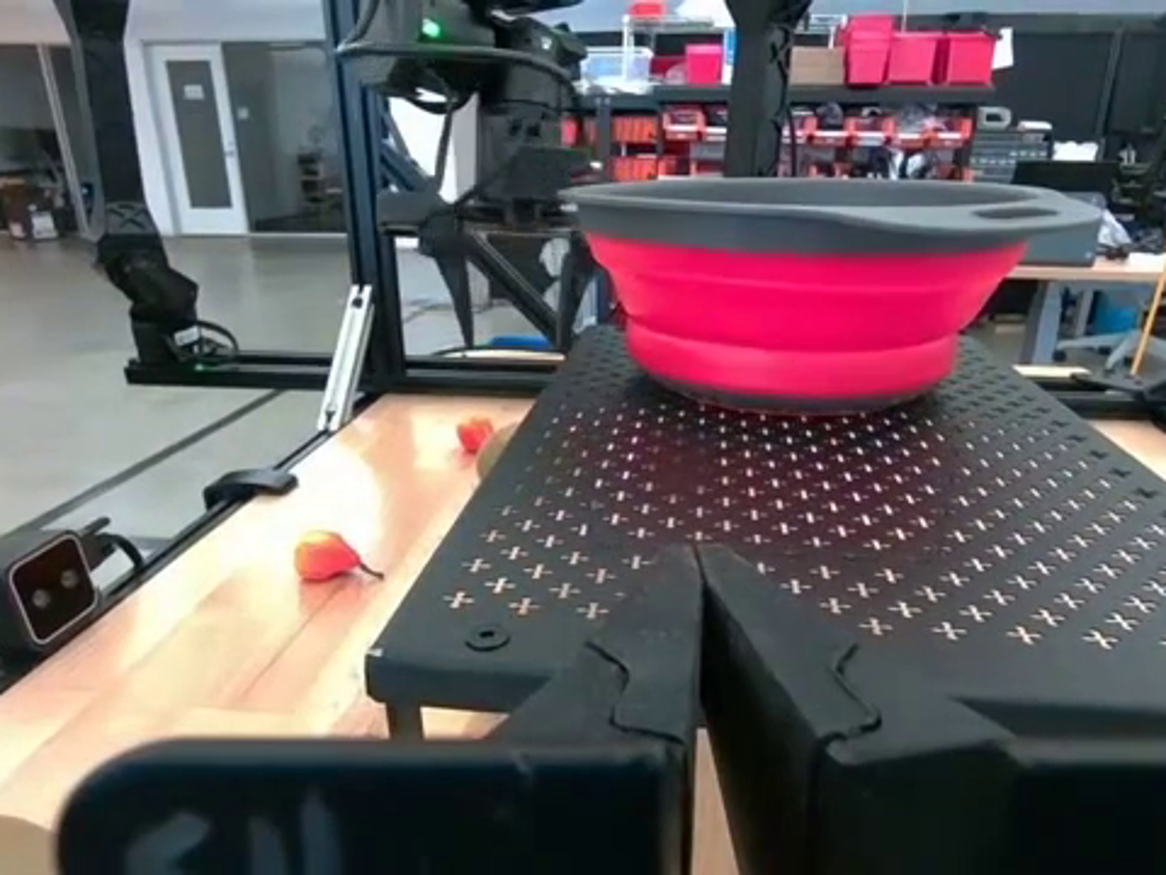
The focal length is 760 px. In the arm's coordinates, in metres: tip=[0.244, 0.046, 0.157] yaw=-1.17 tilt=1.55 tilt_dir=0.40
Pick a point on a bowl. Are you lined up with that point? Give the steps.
Bowl: at (800, 283)
Going straight down, the gripper lands at: (688, 841)
Gap right in the picture ~ 0.051 m
Gap up in the picture ~ 0.185 m
Picture right, in the arm's axes = (cos(yaw), sin(yaw)) = (cos(-1.17), sin(-1.17)) = (0.390, -0.921)
Picture up, in the arm's axes = (-sin(yaw), cos(yaw)) = (0.921, 0.390)
Move = gap right * picture right + gap up * picture up = 0.051 * (0.390, -0.921) + 0.185 * (0.921, 0.390) = (0.190, 0.025) m
New position = tip + move = (0.244, 0.046) + (0.190, 0.025) = (0.434, 0.071) m
Distance to move = sqrt(0.190**2 + 0.025**2) = 0.192 m
Lined up (within 0.02 m)? 0.192 >= 0.02, so no
